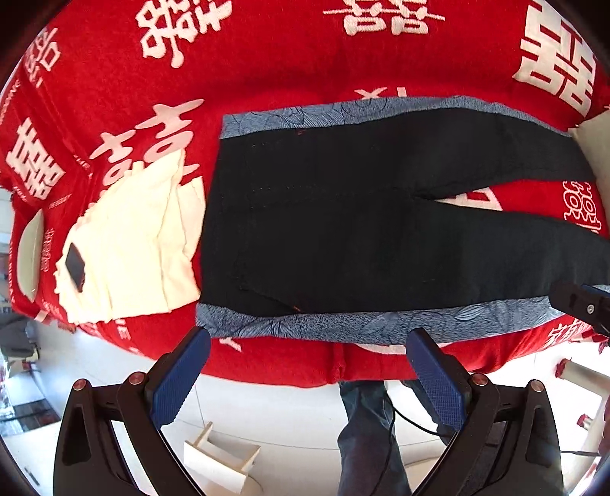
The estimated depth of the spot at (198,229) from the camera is 12.6 in.
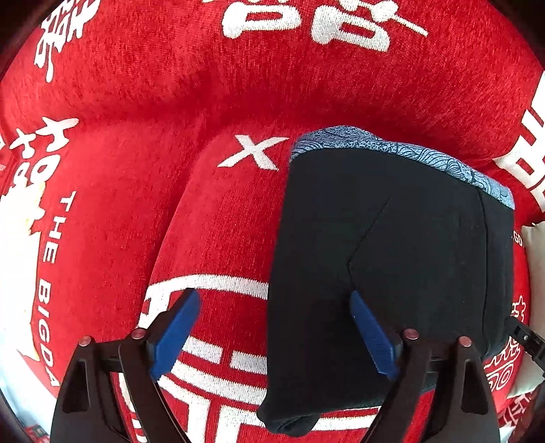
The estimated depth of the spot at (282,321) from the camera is 4.5 in.
